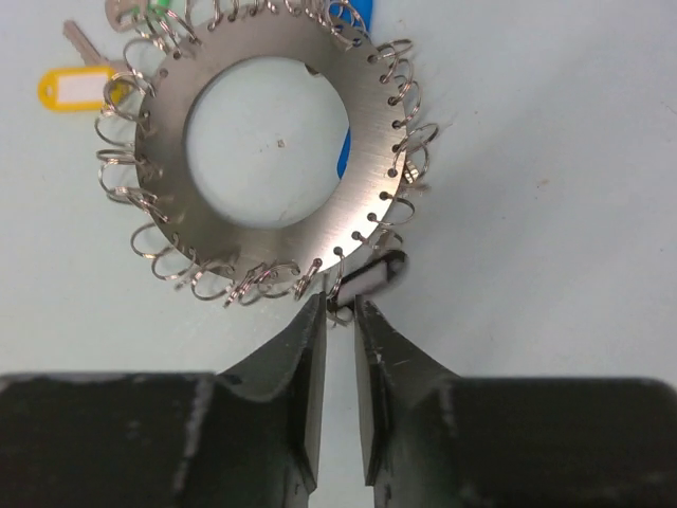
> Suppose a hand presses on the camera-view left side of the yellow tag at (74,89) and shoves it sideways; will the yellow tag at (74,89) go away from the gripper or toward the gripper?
toward the gripper
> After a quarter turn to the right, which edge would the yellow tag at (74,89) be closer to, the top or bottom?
top
